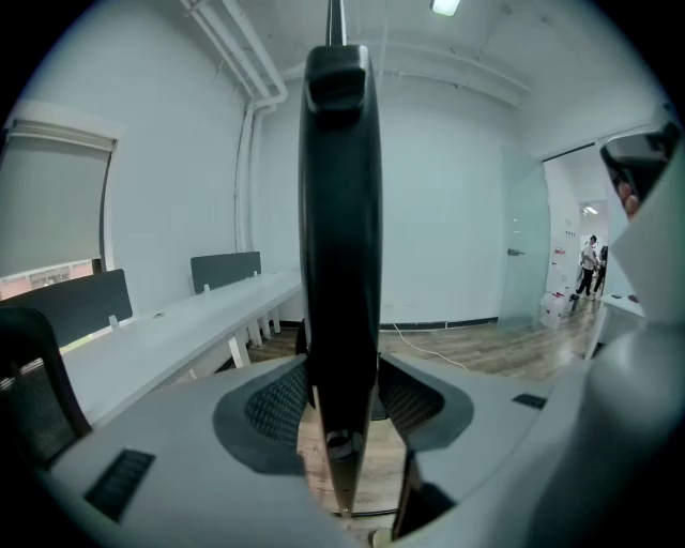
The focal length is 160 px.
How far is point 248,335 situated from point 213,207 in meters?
1.283

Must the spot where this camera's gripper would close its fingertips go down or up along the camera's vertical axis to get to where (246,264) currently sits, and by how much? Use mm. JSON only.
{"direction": "up", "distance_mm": 145}

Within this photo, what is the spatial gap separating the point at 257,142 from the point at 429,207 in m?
2.037

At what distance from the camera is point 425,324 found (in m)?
1.751

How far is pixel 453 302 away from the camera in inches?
65.89

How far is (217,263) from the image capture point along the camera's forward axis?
101.7cm

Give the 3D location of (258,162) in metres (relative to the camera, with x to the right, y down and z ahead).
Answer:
(-0.964, -1.287, 1.499)

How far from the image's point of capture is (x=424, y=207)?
60.12 inches

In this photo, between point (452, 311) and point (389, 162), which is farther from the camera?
point (452, 311)

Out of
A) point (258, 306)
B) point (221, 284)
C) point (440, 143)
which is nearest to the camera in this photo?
point (258, 306)

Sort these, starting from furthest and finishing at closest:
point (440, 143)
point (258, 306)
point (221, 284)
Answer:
point (440, 143) > point (221, 284) > point (258, 306)

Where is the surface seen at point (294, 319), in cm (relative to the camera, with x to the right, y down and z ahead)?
(-59.5, 55.3, 191.2)

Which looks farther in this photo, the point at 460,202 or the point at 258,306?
the point at 460,202

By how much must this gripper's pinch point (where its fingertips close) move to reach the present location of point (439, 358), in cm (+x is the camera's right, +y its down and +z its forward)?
(88.3, 71.9, 116.2)

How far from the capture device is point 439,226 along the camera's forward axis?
5.069 ft

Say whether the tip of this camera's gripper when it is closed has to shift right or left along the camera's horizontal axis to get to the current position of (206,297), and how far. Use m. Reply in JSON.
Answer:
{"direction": "left", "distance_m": 0.853}

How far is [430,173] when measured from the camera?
1.444m

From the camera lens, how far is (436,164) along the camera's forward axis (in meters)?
1.411

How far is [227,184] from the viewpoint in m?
1.167

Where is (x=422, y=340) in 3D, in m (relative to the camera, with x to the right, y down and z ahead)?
(0.851, 0.713, 1.569)

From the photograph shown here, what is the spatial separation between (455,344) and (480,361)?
1.072ft

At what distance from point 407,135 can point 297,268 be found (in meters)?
1.937

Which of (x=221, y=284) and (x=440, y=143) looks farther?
(x=440, y=143)

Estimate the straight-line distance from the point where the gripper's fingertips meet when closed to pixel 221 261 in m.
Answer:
1.326

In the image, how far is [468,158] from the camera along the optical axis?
1336 mm

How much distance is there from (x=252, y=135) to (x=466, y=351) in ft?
10.645

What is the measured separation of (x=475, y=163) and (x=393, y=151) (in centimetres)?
100.6
